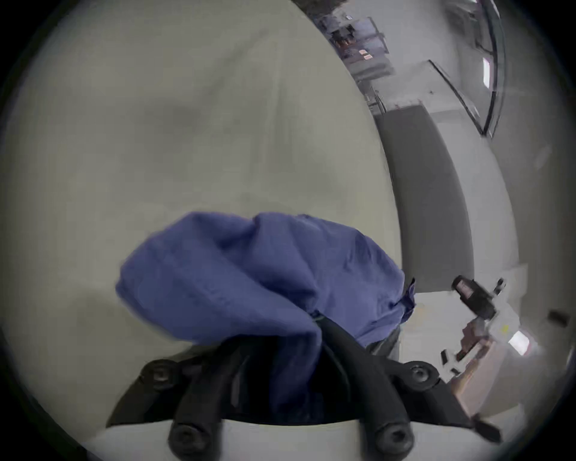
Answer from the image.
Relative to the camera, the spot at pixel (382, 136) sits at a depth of 110.3 centimeters.
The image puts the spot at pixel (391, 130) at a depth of 104.8 centimeters.
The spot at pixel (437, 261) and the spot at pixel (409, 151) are 78.0 centimeters apart.
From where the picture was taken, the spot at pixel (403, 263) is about 88.0 centimeters away.
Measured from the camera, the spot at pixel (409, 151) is 94.4 centimeters away.
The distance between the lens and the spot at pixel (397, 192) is 97.9 centimeters.
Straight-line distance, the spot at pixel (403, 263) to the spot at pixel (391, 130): 101.7 centimeters.
